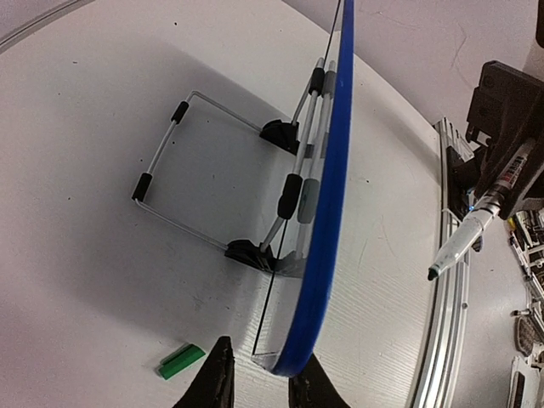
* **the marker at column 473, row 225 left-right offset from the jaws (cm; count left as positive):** -7.6
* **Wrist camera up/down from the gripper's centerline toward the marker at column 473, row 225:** up
